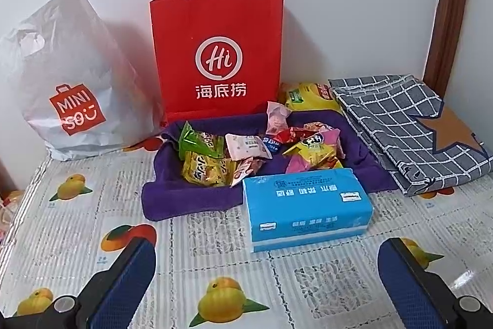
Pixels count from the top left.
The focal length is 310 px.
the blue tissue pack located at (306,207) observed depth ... 14.1 inches
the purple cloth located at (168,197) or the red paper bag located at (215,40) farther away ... the red paper bag
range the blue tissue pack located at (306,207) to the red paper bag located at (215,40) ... 13.0 inches
